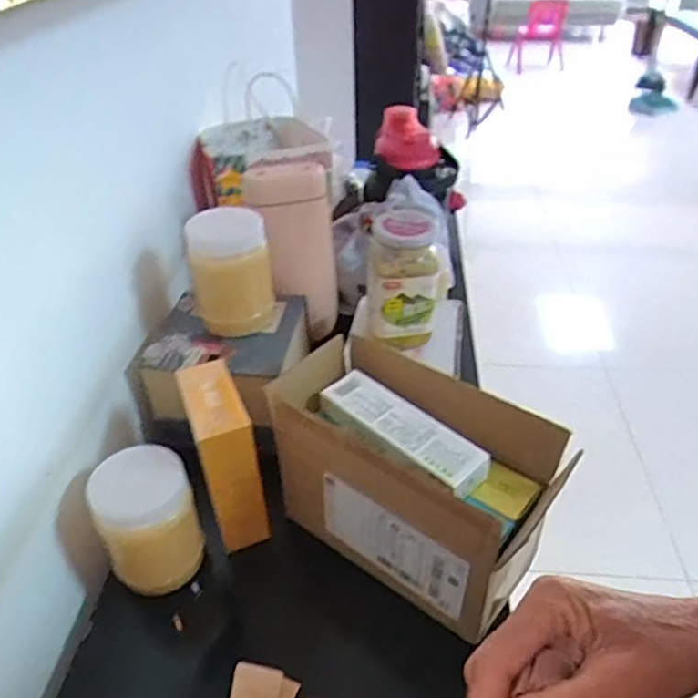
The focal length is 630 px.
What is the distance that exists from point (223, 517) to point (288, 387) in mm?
116

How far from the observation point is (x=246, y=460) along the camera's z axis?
477 millimetres

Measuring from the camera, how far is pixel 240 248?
1.865 feet

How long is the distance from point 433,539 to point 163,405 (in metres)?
0.30

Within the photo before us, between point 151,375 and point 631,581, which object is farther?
point 631,581

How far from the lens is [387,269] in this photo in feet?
1.87

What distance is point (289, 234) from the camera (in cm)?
70.0

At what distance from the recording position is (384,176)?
889 millimetres

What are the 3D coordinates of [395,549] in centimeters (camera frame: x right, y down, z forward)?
(3.4, 14.9, 46.3)

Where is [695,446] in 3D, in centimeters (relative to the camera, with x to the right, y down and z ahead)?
(88.3, 24.7, 160.8)

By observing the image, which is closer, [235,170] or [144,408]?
[144,408]

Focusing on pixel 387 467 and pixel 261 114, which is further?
pixel 261 114

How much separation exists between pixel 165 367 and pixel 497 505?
0.31m

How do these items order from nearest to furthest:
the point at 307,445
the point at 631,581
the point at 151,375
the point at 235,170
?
the point at 307,445
the point at 151,375
the point at 235,170
the point at 631,581

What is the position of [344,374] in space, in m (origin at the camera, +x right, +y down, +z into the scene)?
(-0.004, 0.022, 0.544)

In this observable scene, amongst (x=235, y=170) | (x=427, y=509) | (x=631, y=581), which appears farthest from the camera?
(x=631, y=581)

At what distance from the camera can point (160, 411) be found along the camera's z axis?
59.8cm

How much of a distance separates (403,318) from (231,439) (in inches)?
8.71

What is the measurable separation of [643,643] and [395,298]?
0.36 metres

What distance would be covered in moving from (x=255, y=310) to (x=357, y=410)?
0.560ft

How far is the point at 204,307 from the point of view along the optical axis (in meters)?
0.59

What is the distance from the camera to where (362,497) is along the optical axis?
458 millimetres

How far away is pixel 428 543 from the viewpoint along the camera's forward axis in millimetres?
432
